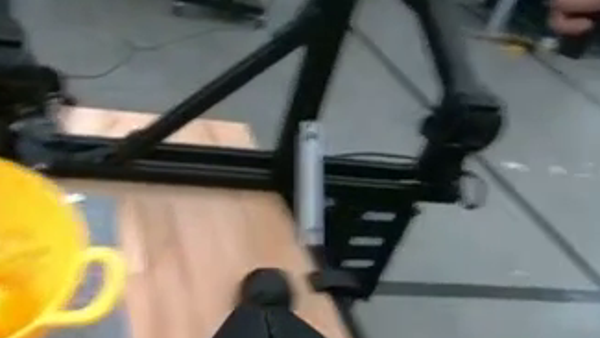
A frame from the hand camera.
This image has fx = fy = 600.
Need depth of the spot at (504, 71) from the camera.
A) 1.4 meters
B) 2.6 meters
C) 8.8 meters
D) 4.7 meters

D) 4.7 meters

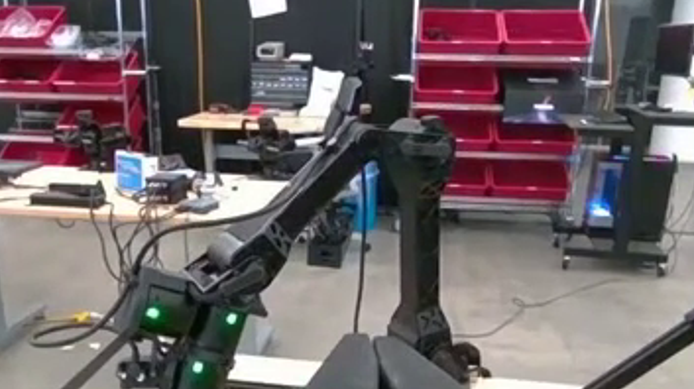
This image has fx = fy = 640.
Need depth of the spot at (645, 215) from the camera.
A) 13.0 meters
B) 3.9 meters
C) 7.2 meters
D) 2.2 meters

B) 3.9 meters

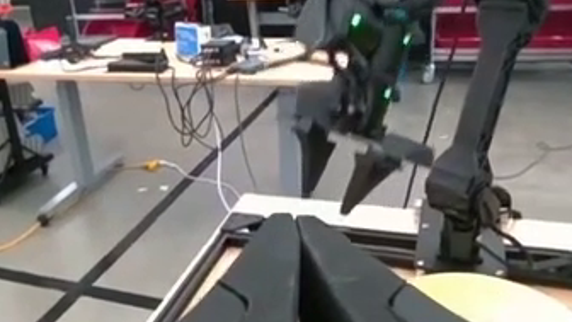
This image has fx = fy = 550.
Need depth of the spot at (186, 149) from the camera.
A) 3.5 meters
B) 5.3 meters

A) 3.5 meters

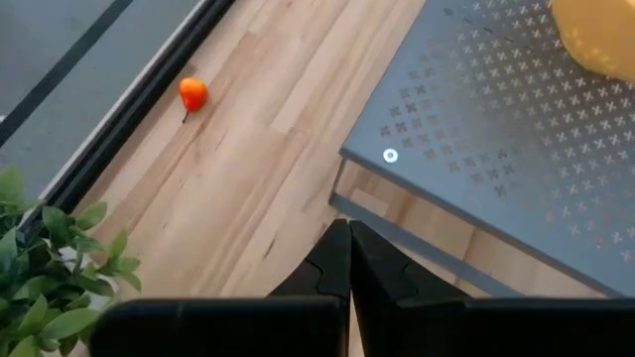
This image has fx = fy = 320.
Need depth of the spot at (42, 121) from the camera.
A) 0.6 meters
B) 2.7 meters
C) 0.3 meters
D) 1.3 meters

D) 1.3 meters

